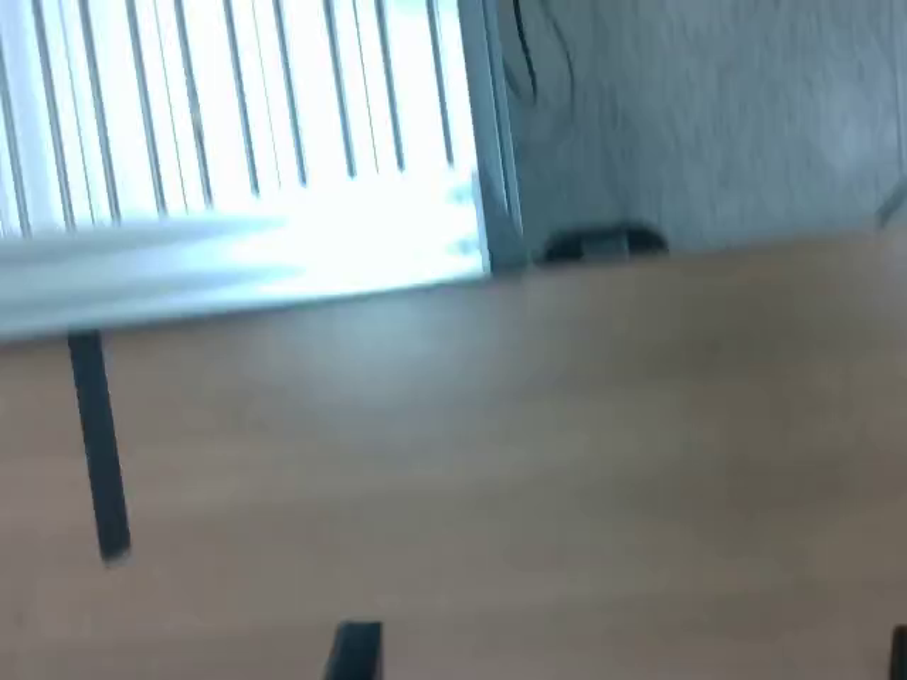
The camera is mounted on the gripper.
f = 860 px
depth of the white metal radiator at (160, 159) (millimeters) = 521
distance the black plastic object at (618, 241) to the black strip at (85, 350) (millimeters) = 501
